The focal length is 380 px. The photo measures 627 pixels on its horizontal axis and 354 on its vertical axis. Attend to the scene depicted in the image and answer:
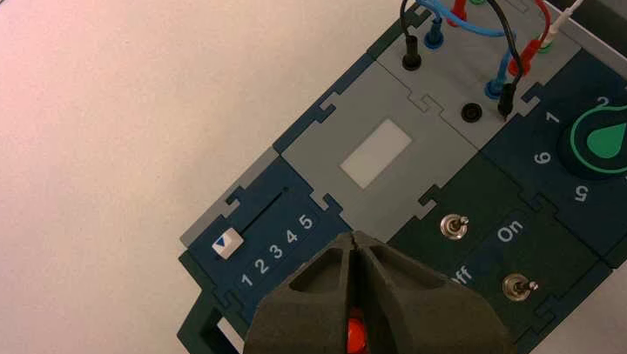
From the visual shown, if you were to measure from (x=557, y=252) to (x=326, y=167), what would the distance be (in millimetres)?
162

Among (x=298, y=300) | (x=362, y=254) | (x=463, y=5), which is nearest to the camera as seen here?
(x=298, y=300)

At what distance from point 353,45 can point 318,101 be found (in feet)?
0.406

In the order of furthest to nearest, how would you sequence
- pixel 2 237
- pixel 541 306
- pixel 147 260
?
pixel 2 237 > pixel 147 260 > pixel 541 306

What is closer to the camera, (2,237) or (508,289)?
(508,289)

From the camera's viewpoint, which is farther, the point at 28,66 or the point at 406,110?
the point at 28,66

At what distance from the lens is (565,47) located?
0.252m

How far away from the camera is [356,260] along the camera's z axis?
12.1 centimetres

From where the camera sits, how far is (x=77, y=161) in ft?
1.387

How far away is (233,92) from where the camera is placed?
39.6cm

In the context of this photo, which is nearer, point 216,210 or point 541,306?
point 541,306

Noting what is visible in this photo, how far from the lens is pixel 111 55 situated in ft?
1.429

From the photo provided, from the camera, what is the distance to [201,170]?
0.390m

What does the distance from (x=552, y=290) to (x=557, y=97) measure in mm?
128

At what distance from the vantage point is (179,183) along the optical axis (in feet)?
1.289

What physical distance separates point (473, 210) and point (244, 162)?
0.735 feet

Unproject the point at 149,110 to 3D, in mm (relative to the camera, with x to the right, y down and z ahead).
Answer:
(-177, -71, 414)

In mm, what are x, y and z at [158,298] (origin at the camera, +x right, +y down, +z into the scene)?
(-154, 122, 379)

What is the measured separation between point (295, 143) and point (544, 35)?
18.1cm

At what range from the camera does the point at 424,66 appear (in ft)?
0.888

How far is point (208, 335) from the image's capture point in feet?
0.911

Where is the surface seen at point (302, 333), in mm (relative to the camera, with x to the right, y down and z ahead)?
(-2, 30, 72)

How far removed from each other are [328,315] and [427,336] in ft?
0.065
